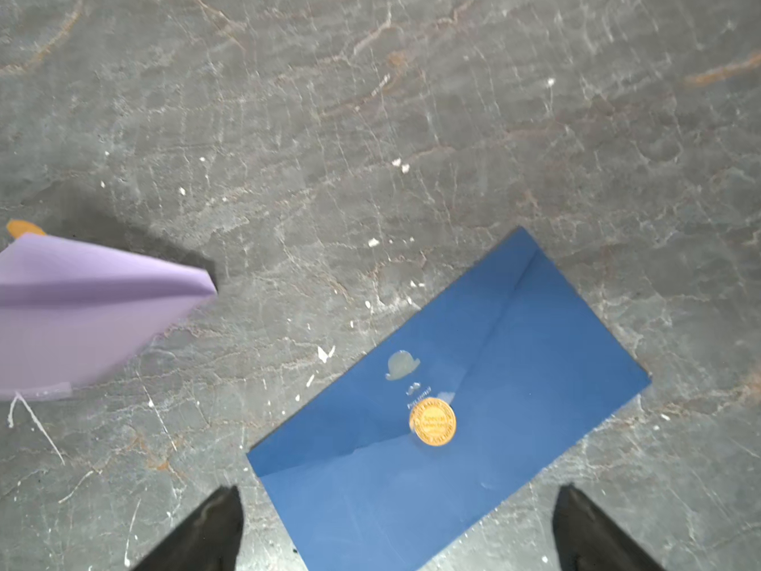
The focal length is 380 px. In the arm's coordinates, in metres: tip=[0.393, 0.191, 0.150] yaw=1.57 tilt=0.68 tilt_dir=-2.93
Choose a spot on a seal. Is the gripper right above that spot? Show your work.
Seal: pixel (433, 422)
Going straight down, the gripper lands at: (443, 427)
Offset right in the image ≈ -0.007 m
Offset up in the image ≈ 0.003 m
Image right, in the arm's axes = (cos(yaw), sin(yaw)) = (cos(1.57), sin(1.57)) = (0.001, 1.000)
Image up, in the arm's axes = (-sin(yaw), cos(yaw)) = (-1.000, 0.001)
Move = offset right · image right + offset up · image up = -0.007 · (0.001, 1.000) + 0.003 · (-1.000, 0.001) = (-0.003, -0.007) m
Goal = tip + move = (0.393, 0.191) + (-0.003, -0.007) = (0.390, 0.184) m
Length of the move = √((-0.003)² + (-0.007)²) = 0.008 m
Lined up (within 0.02 m)? 0.008 < 0.02, so yes
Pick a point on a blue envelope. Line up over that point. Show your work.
Blue envelope: pixel (467, 388)
Going straight down, the gripper lands at: (443, 427)
Offset right in the image ≈ 0.014 m
Offset up in the image ≈ 0.022 m
Image right, in the arm's axes = (cos(yaw), sin(yaw)) = (cos(1.57), sin(1.57)) = (0.001, 1.000)
Image up, in the arm's axes = (-sin(yaw), cos(yaw)) = (-1.000, 0.001)
Move = offset right · image right + offset up · image up = 0.014 · (0.001, 1.000) + 0.022 · (-1.000, 0.001) = (-0.022, 0.014) m
Goal = tip + move = (0.393, 0.191) + (-0.022, 0.014) = (0.371, 0.205) m
Length of the move = √((-0.022)² + 0.014²) = 0.026 m
Lined up to begin with (within 0.02 m)? 0.026 ≥ 0.02, so no
